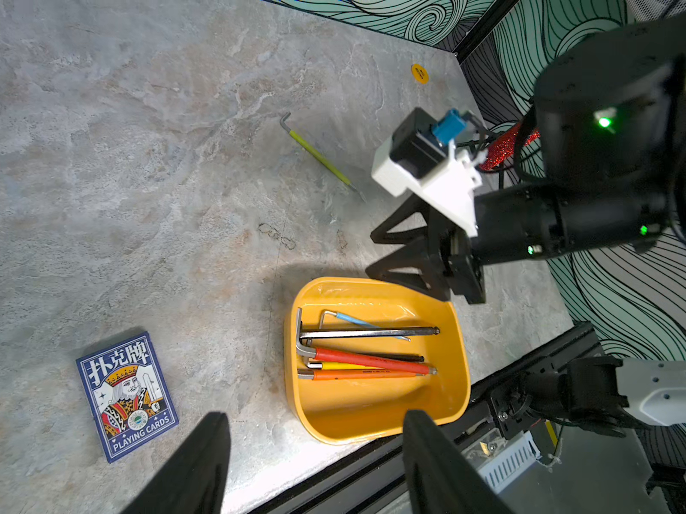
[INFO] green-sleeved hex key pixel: x=319, y=156
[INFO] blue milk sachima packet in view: nope
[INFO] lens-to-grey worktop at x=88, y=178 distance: 299 mm
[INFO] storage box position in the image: x=376, y=414
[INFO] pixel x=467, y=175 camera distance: 242 mm
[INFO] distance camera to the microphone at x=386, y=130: microphone not found
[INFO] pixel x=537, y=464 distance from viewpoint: 494 mm
